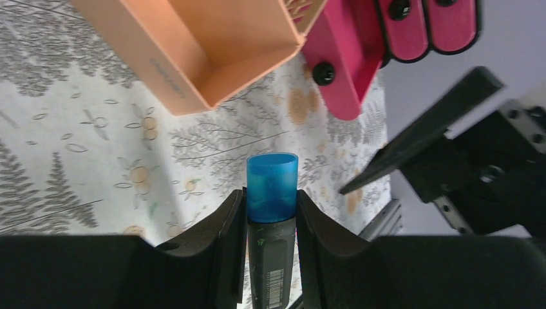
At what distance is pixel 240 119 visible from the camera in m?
0.27

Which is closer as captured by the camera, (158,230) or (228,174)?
(158,230)

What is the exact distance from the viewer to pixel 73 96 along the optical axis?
0.16 meters

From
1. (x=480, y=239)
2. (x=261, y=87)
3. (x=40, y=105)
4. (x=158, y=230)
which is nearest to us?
(x=480, y=239)

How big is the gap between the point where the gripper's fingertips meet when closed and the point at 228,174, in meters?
0.11

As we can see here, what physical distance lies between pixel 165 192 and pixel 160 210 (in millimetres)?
13

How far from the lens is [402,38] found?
1.380 ft

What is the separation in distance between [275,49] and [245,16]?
0.03 metres

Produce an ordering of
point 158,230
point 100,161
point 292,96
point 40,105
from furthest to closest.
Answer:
point 292,96 > point 158,230 > point 100,161 > point 40,105

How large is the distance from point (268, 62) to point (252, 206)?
10.8 cm

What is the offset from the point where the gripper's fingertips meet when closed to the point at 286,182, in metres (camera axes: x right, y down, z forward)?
(0.008, -0.007, -0.015)

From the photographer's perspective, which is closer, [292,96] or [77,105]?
[77,105]

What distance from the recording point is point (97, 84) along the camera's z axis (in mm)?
169

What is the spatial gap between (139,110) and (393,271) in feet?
0.64

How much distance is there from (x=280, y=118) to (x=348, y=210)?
9.09 inches

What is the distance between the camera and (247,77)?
0.19 m

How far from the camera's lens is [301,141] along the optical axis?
35.4 cm

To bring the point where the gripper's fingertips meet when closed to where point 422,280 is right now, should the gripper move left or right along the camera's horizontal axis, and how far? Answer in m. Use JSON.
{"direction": "right", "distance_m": 0.019}

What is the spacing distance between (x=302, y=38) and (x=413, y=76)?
580 millimetres

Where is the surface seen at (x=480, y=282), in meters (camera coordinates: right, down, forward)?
(0.023, 0.014, 0.031)

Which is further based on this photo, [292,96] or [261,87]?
[292,96]

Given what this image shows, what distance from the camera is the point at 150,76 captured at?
182 millimetres

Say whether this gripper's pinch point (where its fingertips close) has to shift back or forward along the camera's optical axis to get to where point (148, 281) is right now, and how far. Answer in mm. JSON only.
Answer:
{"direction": "back", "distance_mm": 112}

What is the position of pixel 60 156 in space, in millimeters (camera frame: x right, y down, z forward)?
(-121, -1, 154)

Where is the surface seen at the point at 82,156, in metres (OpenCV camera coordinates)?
(-0.114, -0.001, 0.163)

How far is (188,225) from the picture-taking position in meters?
0.22

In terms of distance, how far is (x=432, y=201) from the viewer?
0.742 feet
